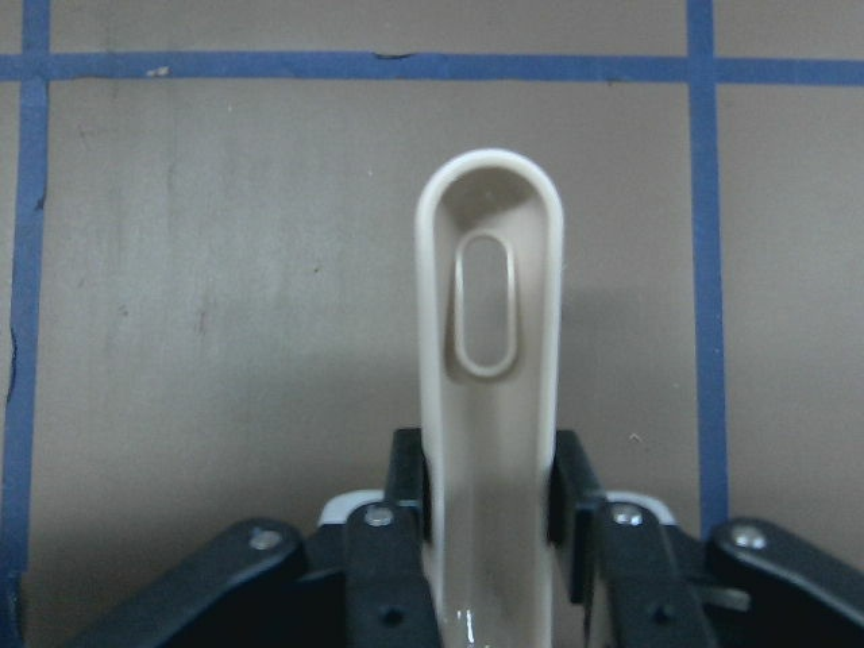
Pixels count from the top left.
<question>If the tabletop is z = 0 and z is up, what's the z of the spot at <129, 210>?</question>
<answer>0.0 centimeters.</answer>
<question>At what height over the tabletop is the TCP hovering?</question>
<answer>5.8 centimeters.</answer>
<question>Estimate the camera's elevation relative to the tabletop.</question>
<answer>21.9 centimeters.</answer>
